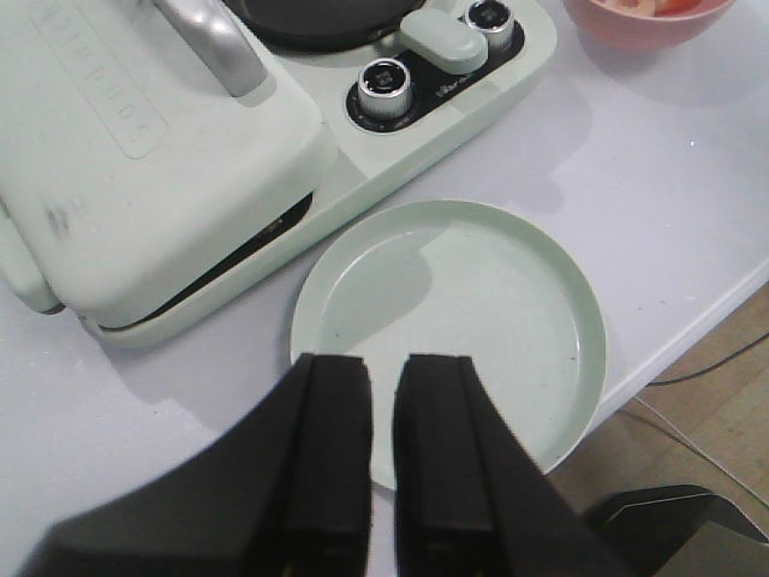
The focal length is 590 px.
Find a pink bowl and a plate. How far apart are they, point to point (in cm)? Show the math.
Pink bowl: pixel (618, 29), depth: about 41.3 cm
Plate: pixel (434, 277), depth: about 38.1 cm
Offset across the image: about 21.5 cm
Depth offset = 41.3 - 38.1 = 3.2 cm
Total distance = sqrt(offset across the image^2 + depth offset^2) = sqrt(21.5^2 + 3.2^2) = 21.7 cm
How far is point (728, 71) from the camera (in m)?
0.45
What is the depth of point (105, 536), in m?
0.06
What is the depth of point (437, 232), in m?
0.39
